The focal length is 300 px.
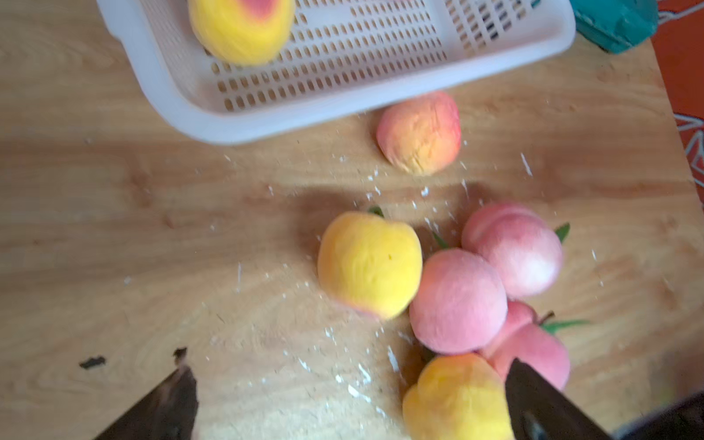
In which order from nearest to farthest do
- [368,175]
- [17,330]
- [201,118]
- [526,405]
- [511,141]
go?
[526,405] < [201,118] < [17,330] < [368,175] < [511,141]

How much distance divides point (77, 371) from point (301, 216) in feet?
0.582

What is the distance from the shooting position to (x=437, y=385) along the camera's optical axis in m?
0.220

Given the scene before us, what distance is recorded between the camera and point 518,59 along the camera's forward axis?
0.230 meters

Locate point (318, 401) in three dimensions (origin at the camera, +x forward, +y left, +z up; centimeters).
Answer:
(23.7, 2.7, -13.4)

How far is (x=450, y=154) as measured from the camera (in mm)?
250

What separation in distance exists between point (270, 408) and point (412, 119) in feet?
0.784

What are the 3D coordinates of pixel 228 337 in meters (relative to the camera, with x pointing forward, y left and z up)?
(0.221, 0.093, -0.083)

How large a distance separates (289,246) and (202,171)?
0.090m

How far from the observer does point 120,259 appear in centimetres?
20.3

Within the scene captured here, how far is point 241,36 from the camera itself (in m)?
0.200

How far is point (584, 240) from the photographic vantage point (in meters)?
0.382

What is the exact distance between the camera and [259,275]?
0.773 feet

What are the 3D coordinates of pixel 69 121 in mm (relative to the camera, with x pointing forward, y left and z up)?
(204, 204, 66)

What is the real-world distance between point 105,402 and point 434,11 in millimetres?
453

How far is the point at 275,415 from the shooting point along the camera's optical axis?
0.735ft

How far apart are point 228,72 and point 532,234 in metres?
0.283

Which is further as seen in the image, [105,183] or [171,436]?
[105,183]

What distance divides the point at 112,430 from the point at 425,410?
203 millimetres

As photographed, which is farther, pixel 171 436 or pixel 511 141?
pixel 511 141

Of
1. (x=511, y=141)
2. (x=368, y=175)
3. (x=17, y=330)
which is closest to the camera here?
(x=17, y=330)

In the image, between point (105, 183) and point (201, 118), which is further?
point (105, 183)

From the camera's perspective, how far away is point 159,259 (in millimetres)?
212
